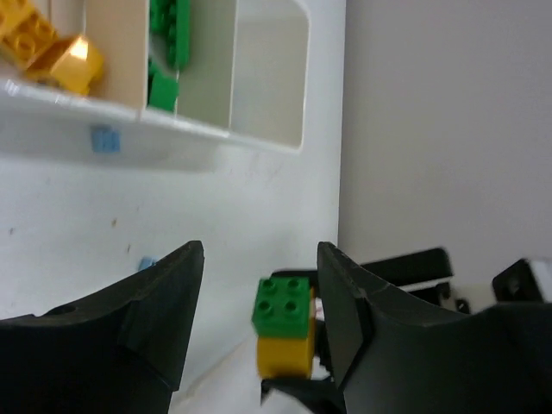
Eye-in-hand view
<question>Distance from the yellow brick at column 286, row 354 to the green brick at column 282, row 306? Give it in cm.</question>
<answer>around 3.0 cm</answer>
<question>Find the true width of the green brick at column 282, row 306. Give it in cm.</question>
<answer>around 3.3 cm</answer>
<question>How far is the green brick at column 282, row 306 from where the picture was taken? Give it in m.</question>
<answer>around 0.199 m</answer>
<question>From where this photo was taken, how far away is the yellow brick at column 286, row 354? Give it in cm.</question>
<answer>around 20.3 cm</answer>
